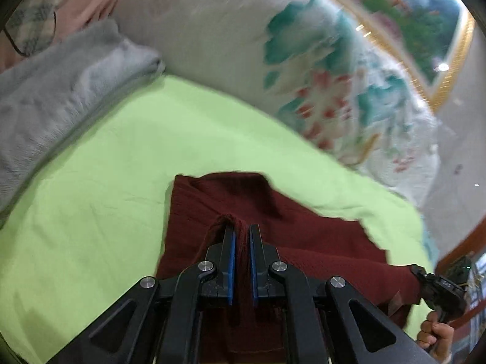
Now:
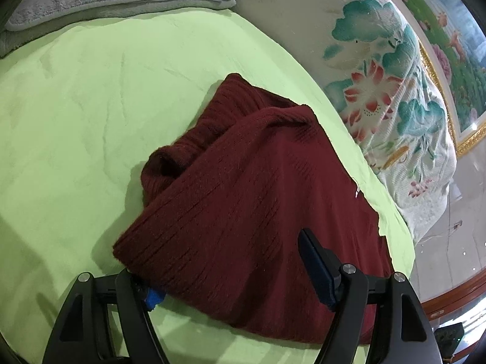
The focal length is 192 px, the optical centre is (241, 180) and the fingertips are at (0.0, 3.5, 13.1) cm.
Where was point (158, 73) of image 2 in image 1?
[122, 208]
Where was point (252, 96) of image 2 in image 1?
[200, 201]
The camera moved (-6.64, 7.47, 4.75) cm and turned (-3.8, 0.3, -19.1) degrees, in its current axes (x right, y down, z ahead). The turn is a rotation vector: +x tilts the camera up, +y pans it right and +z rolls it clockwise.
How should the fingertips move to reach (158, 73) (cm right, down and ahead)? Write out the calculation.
In image 1: (122, 208)
Lens distortion: too large to triangulate
Depth ≈ 14.5 cm
Right of the camera ≈ -7.7 cm
Down from the camera ≈ -9.9 cm
Offset = (right, down, depth) - fingertips = (-7.7, -9.9, 14.5) - (0.0, 3.5, 13.1) = (-7.7, -13.4, 1.4) cm
If I closed now, would that point be between the fingertips? no
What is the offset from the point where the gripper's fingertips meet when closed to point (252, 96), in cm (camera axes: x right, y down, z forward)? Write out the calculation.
In image 1: (200, 201)
Lens distortion: small
Without the rotation = (200, 201) rotated by (3.8, -0.3, 19.1) degrees = (197, 174)
Disparity in y = 174 - 96 = 78 px
Pixels from centre = 174 - 180 = -6 px
Depth = (focal length * move down - pixels from centre * move ahead) / disparity = (192 * 7.47 - (-6) * 4.75) / 78 = (1434.24 - (-28.5)) / 78 = 1462.74 / 78 = 18.8 cm
Right of the camera ≈ 1.1 cm
Down from the camera ≈ -8.7 cm
Offset = (right, down, depth) - fingertips = (1.1, -8.7, 18.8) - (0.0, 3.5, 13.1) = (1.1, -12.2, 5.7) cm
If I closed now, would that point be between the fingertips? no
